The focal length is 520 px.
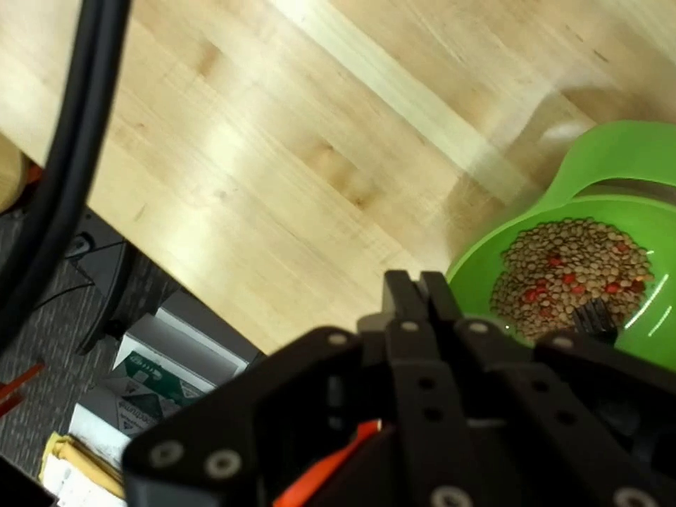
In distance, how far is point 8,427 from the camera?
207.9cm

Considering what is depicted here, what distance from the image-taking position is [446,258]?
1.376ft

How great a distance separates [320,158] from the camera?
16.19 inches

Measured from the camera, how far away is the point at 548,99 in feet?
1.162

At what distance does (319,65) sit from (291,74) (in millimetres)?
23

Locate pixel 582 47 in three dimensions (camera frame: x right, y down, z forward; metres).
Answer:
(0.157, -0.133, 0.337)

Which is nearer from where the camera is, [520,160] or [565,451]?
[565,451]

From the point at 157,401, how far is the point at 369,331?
1353mm

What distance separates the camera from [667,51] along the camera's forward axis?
327 millimetres

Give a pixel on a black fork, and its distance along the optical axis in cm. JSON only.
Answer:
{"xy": [595, 320], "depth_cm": 38.8}

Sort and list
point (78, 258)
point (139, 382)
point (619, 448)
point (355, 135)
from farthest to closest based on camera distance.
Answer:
point (78, 258) > point (139, 382) > point (355, 135) > point (619, 448)

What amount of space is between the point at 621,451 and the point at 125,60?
0.446 m

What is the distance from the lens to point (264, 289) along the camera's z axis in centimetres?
47.4

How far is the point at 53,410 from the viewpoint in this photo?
196.1cm

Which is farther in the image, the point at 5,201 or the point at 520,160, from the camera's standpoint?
the point at 5,201

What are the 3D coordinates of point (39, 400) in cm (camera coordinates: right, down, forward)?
(-114.5, 56.4, 195.6)

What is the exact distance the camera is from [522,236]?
0.382 meters

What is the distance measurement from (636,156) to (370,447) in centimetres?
25.9
